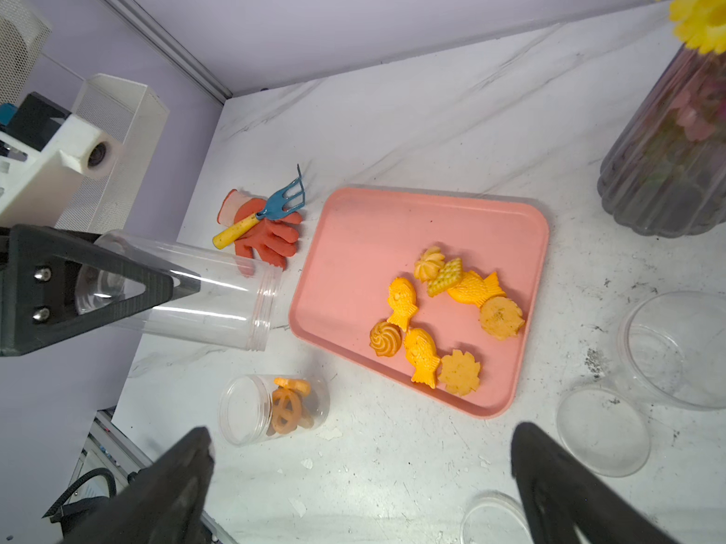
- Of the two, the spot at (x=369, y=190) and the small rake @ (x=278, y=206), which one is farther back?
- the small rake @ (x=278, y=206)
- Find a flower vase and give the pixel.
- (x=700, y=151)
